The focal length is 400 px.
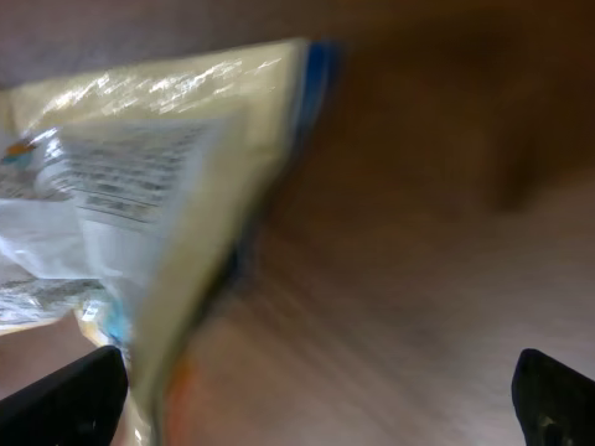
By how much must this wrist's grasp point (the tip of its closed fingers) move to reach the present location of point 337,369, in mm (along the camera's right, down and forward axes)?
(12, 26, 69)

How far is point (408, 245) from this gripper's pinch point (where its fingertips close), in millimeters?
57

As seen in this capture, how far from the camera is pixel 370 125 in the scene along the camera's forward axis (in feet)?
0.415

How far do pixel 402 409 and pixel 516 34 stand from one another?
5.35 inches

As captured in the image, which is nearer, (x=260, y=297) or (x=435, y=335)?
(x=435, y=335)

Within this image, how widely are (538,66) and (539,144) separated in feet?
0.067

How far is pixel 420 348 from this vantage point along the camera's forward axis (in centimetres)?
14.4

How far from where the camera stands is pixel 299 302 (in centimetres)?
16.2

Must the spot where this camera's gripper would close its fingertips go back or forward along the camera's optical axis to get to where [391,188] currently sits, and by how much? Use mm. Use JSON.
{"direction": "forward", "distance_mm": 35}

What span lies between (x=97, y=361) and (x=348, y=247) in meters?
0.086

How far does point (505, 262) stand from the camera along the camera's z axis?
4.79 inches

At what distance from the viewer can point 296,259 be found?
15.5cm

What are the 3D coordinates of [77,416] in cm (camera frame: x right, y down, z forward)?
(-4.3, 3.8, 8.0)

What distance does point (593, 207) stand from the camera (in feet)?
0.349

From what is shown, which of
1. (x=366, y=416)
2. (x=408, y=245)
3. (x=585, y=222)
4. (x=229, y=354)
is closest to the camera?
(x=585, y=222)

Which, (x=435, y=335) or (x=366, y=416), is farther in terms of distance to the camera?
(x=366, y=416)

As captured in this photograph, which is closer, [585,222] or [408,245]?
[585,222]

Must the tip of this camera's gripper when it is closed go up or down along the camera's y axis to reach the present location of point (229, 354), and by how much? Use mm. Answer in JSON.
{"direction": "down", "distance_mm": 27}

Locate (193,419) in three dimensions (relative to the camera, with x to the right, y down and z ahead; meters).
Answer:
(-0.055, 0.106, 0.219)

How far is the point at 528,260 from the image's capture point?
118 millimetres

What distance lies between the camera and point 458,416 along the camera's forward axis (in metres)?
0.147

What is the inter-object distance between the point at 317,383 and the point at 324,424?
0.022 meters

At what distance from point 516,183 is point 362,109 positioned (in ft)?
0.167

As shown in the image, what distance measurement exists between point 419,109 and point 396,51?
0.060 ft

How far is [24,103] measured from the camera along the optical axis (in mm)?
171

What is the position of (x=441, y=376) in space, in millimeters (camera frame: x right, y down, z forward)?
(53, 56, 144)

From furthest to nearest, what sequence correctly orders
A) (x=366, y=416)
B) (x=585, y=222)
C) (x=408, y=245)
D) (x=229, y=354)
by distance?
(x=229, y=354) > (x=366, y=416) > (x=408, y=245) > (x=585, y=222)
